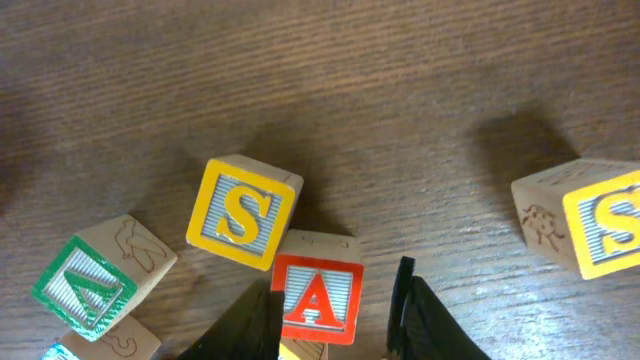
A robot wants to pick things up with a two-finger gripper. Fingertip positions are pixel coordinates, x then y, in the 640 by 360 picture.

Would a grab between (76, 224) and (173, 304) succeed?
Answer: Yes

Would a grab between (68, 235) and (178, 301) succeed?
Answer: Yes

